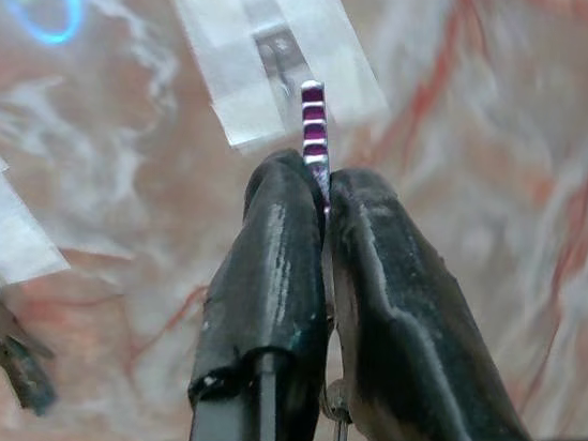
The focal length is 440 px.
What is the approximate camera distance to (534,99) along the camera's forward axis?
0.274 metres

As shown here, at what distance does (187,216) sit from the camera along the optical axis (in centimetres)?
25.6

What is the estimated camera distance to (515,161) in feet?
0.926

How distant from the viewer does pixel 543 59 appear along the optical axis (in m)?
0.269

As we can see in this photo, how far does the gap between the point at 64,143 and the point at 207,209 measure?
0.085 metres

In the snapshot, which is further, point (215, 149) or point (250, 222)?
point (215, 149)

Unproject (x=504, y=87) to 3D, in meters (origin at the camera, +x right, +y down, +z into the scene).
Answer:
(0.135, -0.085, 0.269)

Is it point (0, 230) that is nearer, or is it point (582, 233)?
point (0, 230)

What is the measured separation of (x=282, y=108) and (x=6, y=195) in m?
0.160

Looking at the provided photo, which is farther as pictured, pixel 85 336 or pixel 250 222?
pixel 85 336

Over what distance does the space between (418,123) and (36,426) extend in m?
0.299

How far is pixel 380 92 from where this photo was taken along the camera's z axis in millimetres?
257

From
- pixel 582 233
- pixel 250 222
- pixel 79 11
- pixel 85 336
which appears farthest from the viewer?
pixel 582 233

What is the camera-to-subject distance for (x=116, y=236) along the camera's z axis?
25.2cm

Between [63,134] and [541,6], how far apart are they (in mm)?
295

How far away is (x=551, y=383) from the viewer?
32.9cm

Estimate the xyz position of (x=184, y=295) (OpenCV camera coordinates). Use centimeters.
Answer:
(-6.7, 4.6, 26.7)

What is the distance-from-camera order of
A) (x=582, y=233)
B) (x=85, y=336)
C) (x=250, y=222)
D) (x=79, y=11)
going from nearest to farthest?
(x=250, y=222)
(x=79, y=11)
(x=85, y=336)
(x=582, y=233)

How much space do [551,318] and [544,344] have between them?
0.067 feet

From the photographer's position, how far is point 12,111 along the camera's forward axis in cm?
22.9

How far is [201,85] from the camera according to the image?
24.1 centimetres

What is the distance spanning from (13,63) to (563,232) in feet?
1.174

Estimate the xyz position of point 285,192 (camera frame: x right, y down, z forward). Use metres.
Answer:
(-0.002, -0.005, 0.076)
